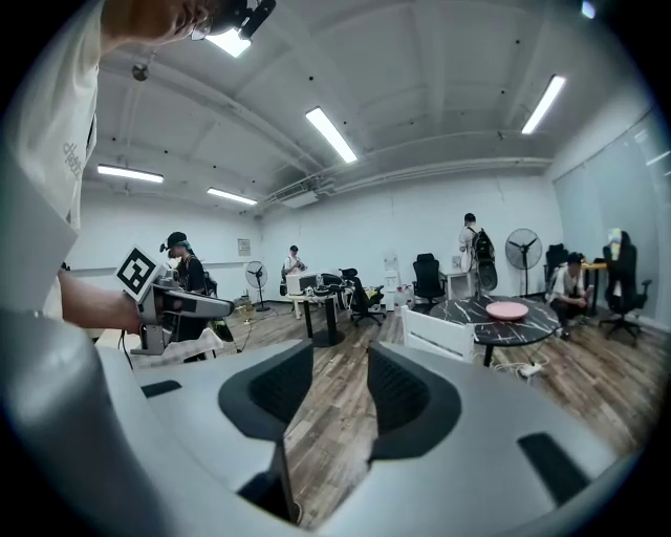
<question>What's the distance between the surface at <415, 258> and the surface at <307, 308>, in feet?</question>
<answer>7.6</answer>
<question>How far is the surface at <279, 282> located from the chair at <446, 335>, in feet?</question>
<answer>15.7</answer>
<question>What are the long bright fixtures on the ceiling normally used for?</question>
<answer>They are used to light up the room.</answer>
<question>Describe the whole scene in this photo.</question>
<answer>This is a wide fisheye view of a white-walled room with a wood-look floor and long ceiling lights. Several people are spread around the room among tables and furniture, and a person close by on the left holds a device with a black and white square marker. Two dark gripper fingers point into the view from the bottom.</answer>
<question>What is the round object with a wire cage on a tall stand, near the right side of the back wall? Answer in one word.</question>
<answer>Fan</answer>
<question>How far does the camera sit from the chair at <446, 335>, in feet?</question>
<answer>1.6</answer>
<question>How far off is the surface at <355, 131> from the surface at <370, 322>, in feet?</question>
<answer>11.8</answer>
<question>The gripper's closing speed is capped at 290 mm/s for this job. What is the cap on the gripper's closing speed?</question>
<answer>290 mm/s</answer>
